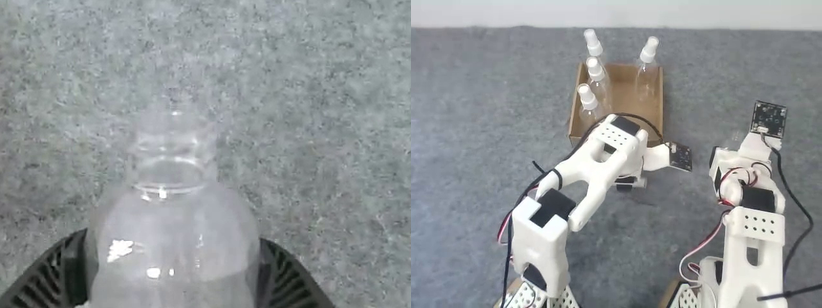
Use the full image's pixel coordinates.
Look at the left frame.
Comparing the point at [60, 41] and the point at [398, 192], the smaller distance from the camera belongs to the point at [398, 192].
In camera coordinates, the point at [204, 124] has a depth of 23.5 centimetres.
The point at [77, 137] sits 23.4 centimetres from the camera.
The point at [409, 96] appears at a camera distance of 23.9 centimetres.
